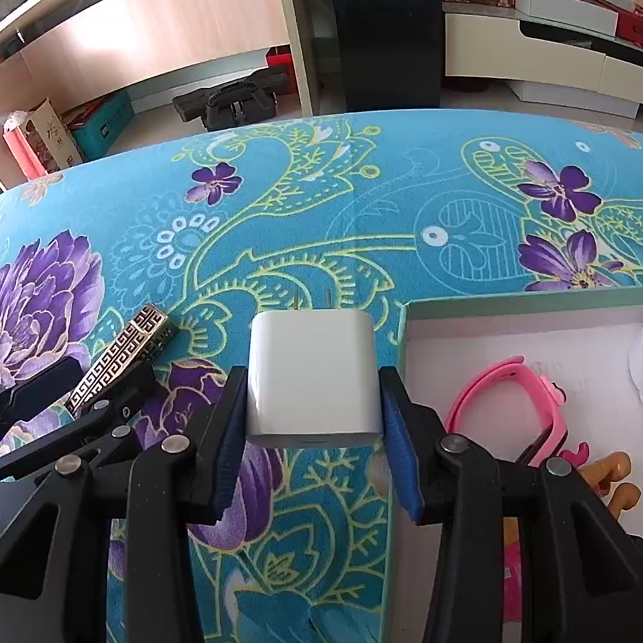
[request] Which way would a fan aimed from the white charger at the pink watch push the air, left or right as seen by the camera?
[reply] right
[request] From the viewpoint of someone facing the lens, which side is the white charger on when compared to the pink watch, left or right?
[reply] right
